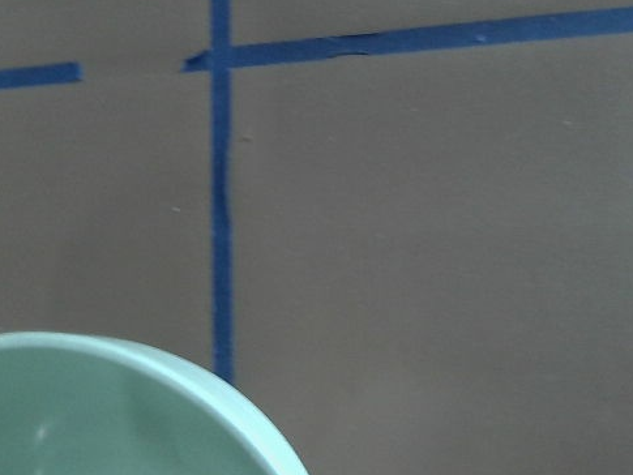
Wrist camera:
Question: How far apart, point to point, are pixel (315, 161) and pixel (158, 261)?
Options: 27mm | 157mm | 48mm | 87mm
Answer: 87mm

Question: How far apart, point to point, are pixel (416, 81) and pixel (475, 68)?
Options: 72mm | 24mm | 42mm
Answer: 24mm

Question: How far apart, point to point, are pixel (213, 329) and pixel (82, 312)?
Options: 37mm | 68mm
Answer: 68mm

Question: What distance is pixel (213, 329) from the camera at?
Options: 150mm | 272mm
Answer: 272mm

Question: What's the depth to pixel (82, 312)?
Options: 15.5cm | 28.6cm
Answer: 28.6cm

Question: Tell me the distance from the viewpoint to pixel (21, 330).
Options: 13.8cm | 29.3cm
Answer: 29.3cm

